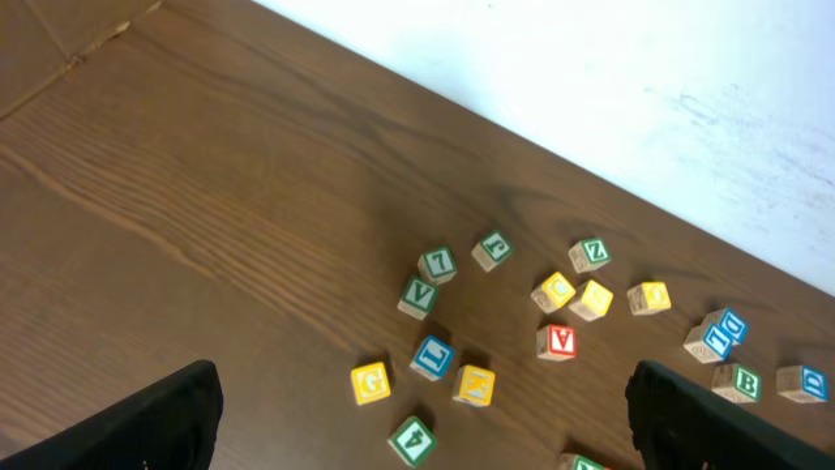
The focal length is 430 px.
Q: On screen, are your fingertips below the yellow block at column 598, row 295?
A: yes
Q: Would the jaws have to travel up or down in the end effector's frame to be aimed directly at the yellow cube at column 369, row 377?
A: down
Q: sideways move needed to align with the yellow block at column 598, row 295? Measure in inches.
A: right 7.6 inches
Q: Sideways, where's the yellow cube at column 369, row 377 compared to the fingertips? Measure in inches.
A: left 1.8 inches
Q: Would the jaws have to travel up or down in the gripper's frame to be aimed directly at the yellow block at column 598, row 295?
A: down
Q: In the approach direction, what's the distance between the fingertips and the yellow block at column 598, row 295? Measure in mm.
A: about 313 millimetres
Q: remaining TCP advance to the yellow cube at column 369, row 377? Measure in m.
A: about 0.215 metres
